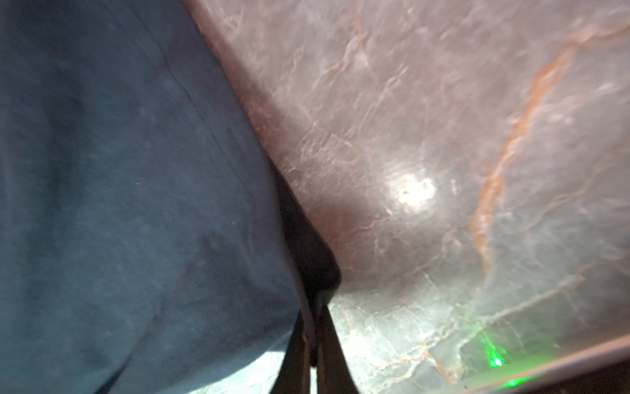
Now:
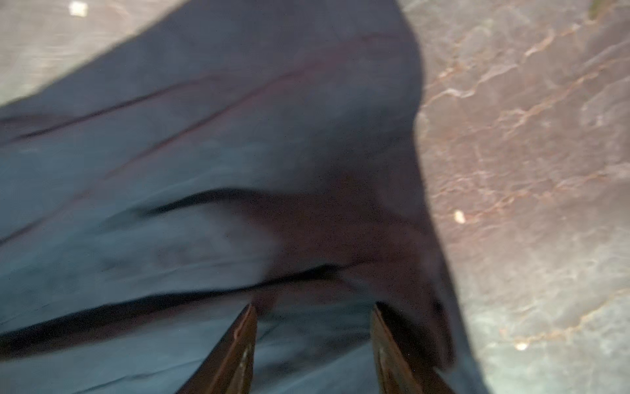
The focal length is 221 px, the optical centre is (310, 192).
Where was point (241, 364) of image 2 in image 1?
on the gripper
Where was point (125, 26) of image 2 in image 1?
out of view
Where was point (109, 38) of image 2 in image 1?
out of view
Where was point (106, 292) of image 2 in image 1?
out of view
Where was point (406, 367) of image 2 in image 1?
on the gripper
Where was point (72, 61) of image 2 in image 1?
out of view
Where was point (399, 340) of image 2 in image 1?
on the gripper
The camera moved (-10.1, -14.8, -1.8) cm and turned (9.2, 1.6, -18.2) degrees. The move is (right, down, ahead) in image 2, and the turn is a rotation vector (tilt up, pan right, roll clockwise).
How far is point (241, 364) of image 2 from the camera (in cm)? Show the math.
In image 1: it moves with the camera, so can't triangulate
Depth by eye: about 7.6 cm
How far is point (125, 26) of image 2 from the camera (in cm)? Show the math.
In image 1: out of view, so can't triangulate
Depth by eye: about 12.2 cm
